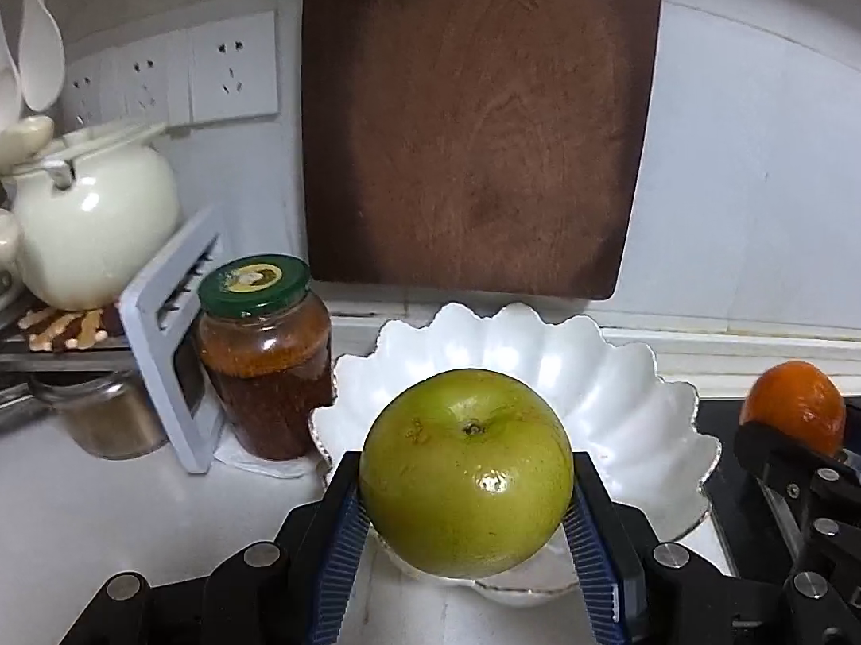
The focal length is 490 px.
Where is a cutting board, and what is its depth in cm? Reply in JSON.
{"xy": [479, 68], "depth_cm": 31.5}
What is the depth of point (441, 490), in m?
0.09
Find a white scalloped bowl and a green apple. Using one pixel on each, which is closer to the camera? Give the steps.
White scalloped bowl: at (637, 403), depth ≈ 39.2 cm
Green apple: at (467, 471), depth ≈ 8.8 cm
Compare the depths: 8.8 < 39.2
Closer: green apple
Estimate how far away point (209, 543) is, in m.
0.29
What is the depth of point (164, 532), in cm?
29.1
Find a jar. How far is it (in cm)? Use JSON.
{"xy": [263, 355], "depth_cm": 30.3}
